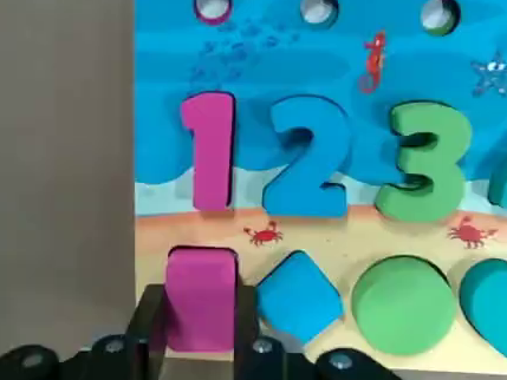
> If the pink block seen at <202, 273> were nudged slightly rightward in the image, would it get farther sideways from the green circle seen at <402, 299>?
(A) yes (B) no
B
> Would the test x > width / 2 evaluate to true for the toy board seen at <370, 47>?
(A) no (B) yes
B
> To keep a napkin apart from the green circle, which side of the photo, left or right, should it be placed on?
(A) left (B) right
A
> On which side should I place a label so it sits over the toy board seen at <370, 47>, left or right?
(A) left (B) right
B
